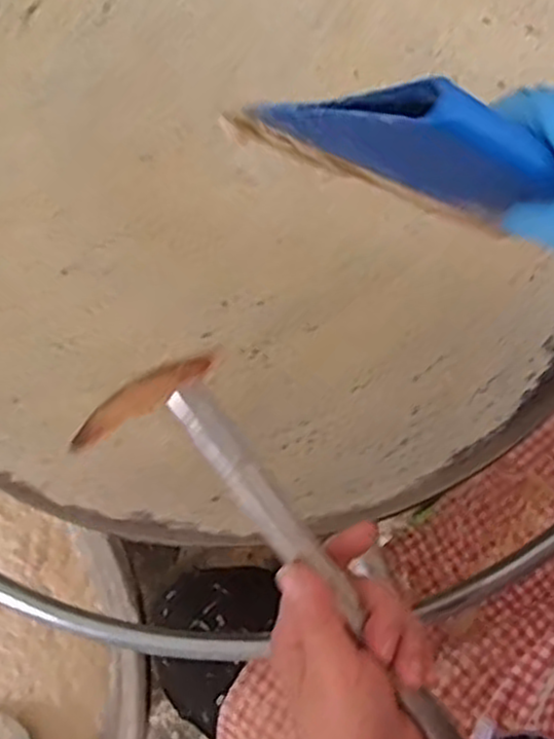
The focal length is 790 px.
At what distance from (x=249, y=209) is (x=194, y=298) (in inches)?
2.87

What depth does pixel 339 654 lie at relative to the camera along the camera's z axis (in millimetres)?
339

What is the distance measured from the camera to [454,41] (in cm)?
57.0

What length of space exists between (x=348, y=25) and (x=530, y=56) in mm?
129

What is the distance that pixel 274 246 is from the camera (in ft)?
1.789

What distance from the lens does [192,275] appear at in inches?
21.46

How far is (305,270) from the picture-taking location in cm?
53.8

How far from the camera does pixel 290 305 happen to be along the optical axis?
530 mm

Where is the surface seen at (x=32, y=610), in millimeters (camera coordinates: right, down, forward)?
(-160, 163, 538)

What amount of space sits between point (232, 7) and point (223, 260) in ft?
0.621

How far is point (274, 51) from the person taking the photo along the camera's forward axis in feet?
1.915

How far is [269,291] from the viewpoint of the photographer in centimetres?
53.5

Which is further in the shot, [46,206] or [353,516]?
[46,206]

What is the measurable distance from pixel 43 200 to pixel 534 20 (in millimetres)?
365

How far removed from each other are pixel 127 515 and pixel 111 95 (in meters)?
0.293

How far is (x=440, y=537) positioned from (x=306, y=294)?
0.229 metres

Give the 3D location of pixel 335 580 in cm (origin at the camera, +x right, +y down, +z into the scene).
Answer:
(2.9, 10.0, 36.3)

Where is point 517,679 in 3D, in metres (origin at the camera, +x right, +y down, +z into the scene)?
(0.156, 0.201, 0.477)

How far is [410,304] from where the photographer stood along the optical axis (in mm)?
521
